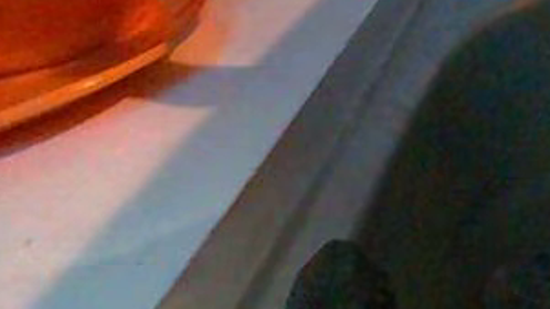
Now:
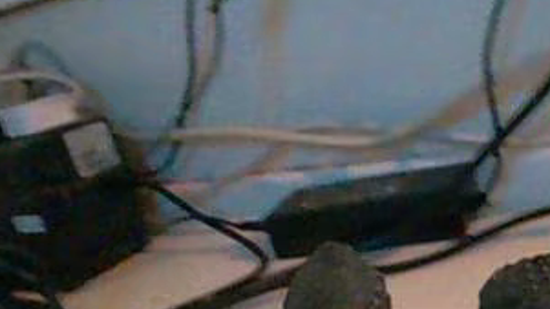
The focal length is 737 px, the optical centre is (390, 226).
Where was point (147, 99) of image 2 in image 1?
out of view
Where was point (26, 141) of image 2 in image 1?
out of view
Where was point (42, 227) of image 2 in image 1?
out of view
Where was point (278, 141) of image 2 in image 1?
out of view
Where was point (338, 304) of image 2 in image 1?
on the gripper
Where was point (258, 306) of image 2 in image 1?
out of view
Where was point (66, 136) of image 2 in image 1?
out of view
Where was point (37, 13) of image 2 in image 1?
out of view
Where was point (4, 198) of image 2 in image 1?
out of view
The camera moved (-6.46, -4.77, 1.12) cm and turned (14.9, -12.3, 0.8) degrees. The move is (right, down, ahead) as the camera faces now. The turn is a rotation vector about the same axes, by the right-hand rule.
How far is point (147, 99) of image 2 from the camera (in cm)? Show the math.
Match in image 1: out of view, so can't triangulate
Depth: about 55.7 cm
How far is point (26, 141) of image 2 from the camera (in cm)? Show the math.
Match in image 1: out of view, so can't triangulate
Depth: about 49.7 cm
